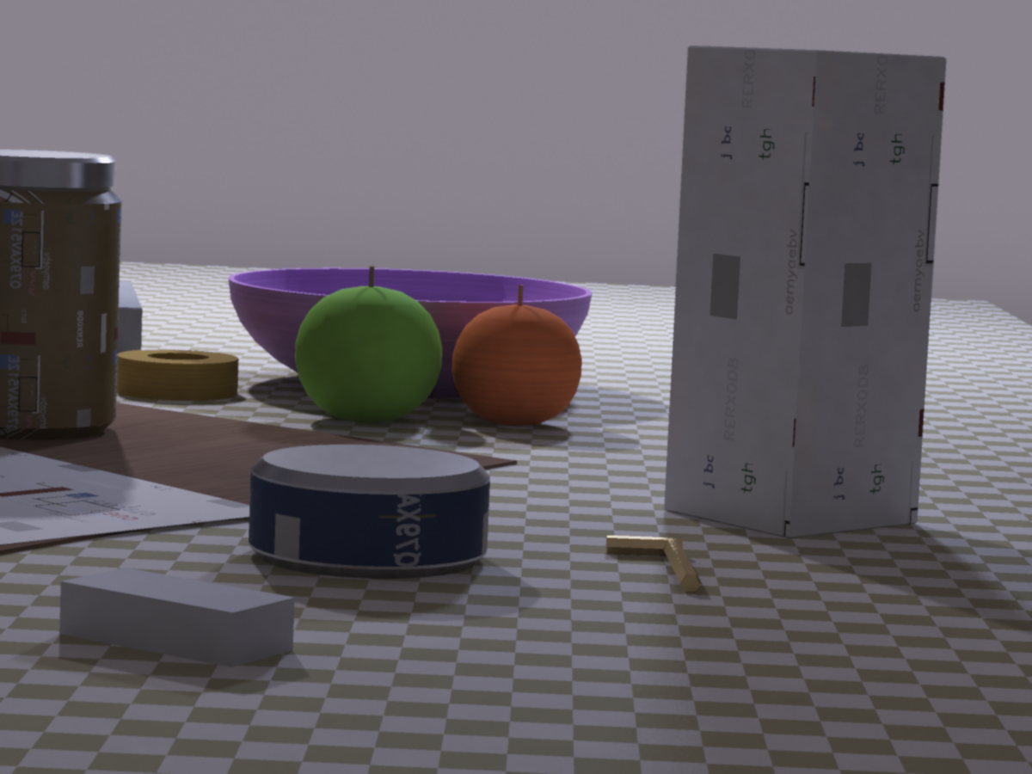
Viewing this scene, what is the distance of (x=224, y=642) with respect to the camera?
0.782 m

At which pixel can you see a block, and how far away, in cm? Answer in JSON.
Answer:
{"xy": [177, 617], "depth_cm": 79.1}

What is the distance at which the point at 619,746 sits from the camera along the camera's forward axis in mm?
711

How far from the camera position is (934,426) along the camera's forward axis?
4.561 ft

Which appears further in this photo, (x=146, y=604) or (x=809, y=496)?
(x=809, y=496)

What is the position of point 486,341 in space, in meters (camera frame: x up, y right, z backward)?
(0.022, -0.014, -1.298)

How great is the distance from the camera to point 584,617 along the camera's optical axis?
0.873 meters

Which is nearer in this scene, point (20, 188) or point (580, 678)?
point (580, 678)

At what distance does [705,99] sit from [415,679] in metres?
0.362

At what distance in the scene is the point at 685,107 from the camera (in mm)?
1070

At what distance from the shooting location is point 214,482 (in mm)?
1102

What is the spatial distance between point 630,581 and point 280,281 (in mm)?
607

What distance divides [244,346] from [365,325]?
1.170 ft

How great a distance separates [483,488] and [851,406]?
0.592 feet

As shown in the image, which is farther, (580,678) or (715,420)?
(715,420)

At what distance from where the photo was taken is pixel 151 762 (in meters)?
0.675

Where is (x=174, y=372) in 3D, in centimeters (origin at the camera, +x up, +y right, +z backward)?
(0.7, -17.3, -135.9)

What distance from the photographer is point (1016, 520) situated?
3.626ft
